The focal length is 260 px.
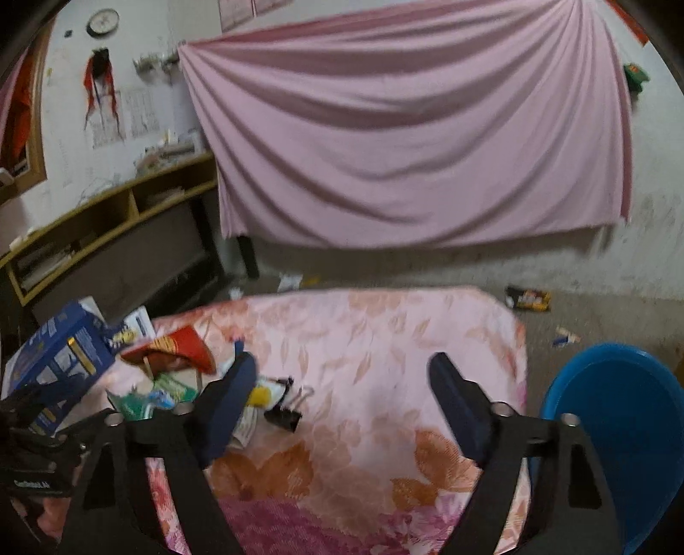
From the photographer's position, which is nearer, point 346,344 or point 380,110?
point 346,344

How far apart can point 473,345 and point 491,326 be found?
5.0 centimetres

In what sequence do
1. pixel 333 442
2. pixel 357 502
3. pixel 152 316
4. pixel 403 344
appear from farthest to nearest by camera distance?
pixel 152 316 > pixel 403 344 > pixel 333 442 > pixel 357 502

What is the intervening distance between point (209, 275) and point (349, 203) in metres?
0.950

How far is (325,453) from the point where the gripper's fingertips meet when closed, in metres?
0.073

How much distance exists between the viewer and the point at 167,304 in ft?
3.662

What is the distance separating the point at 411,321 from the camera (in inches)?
9.13

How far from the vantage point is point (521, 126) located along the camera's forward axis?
60.9 centimetres

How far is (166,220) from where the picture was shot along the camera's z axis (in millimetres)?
1119

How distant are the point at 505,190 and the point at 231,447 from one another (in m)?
0.969

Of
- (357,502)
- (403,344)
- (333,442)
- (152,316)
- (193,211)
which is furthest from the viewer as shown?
(193,211)

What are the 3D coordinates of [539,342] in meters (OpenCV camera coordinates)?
(0.716, 0.207, 0.724)

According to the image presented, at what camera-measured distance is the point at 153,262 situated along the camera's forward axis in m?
1.069

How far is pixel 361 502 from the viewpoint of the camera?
10.7 centimetres

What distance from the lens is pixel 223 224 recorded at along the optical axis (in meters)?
1.095

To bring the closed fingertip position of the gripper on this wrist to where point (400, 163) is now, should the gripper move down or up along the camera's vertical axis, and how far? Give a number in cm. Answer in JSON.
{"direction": "up", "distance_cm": 45.9}

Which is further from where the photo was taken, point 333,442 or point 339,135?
point 339,135

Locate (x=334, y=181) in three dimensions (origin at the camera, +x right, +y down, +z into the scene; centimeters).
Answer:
(-2.0, -37.7, 90.8)

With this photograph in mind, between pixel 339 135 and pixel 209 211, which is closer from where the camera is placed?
pixel 339 135

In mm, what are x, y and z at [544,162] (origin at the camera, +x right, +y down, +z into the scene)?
(704, -421, 621)

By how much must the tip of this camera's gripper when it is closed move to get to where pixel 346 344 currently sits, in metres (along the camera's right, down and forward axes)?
(0.005, 0.017, 0.101)

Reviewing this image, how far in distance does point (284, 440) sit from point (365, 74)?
3.297ft

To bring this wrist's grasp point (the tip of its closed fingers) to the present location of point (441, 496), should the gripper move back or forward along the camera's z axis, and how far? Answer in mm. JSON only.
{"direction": "back", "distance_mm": 30}

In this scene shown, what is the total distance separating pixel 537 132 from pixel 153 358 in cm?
108.9

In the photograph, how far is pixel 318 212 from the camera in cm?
98.2

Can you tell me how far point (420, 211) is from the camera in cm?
87.9

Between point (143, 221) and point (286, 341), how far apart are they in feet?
2.774
